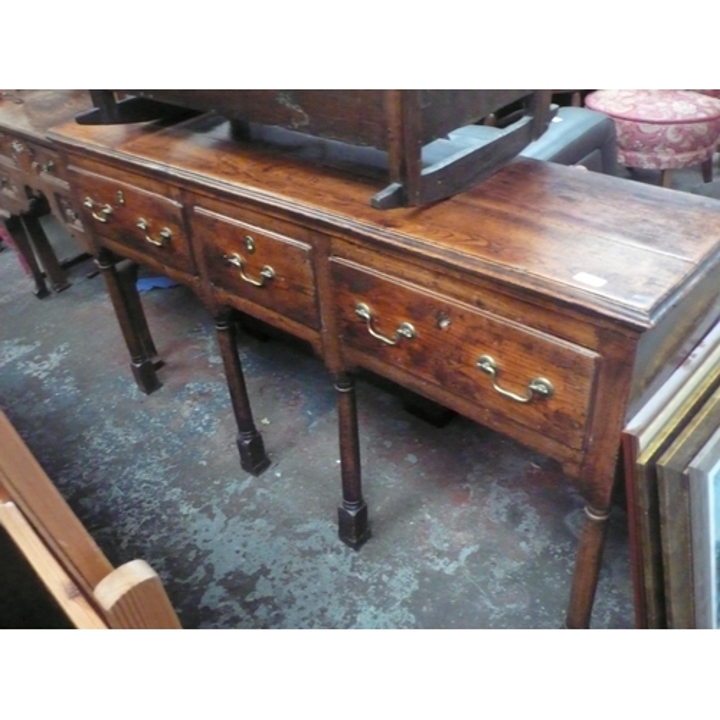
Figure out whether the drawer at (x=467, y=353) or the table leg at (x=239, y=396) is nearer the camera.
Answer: the drawer
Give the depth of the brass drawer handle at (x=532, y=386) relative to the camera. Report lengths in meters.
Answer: about 1.62 meters
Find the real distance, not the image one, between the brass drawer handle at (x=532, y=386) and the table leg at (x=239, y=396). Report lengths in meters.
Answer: about 0.95 meters
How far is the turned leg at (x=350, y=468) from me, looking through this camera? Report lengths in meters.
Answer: about 2.18 meters
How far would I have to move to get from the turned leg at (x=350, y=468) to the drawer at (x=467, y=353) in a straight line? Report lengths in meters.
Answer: about 0.58 meters
